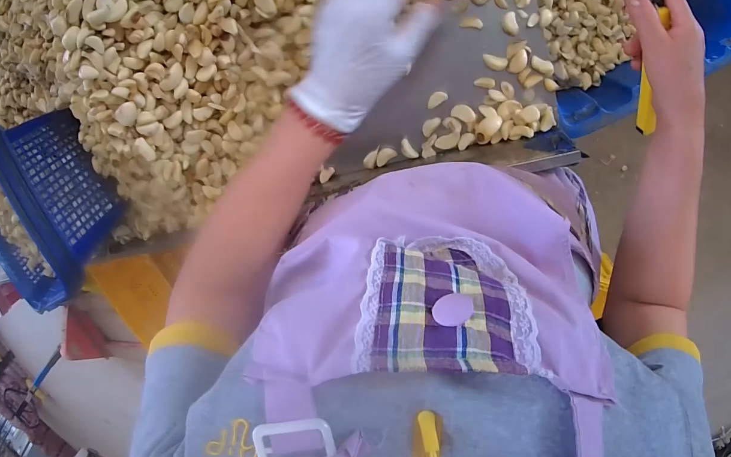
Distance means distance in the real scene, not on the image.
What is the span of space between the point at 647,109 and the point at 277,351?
0.367 metres

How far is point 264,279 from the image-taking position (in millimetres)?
310

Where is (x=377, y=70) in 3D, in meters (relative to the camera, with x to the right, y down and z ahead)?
(0.007, -0.116, 0.254)

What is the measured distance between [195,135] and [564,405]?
1.338 ft

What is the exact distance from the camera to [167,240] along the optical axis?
0.516 metres

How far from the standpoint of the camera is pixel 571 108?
1.369ft

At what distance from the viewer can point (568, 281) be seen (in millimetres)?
229

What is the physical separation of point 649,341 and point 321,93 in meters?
0.330

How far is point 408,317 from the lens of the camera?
0.172 meters

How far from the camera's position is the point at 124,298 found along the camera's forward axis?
1.200m

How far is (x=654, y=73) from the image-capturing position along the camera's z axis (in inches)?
8.05

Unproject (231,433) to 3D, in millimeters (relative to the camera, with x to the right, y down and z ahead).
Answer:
(-76, 114, 172)

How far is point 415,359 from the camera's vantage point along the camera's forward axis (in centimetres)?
15.3

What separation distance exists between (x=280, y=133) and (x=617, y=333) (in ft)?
1.212

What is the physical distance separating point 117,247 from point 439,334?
583 millimetres

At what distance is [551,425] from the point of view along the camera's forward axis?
15.0cm

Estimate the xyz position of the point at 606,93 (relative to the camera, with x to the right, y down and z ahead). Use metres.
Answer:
(0.366, -0.203, 0.450)
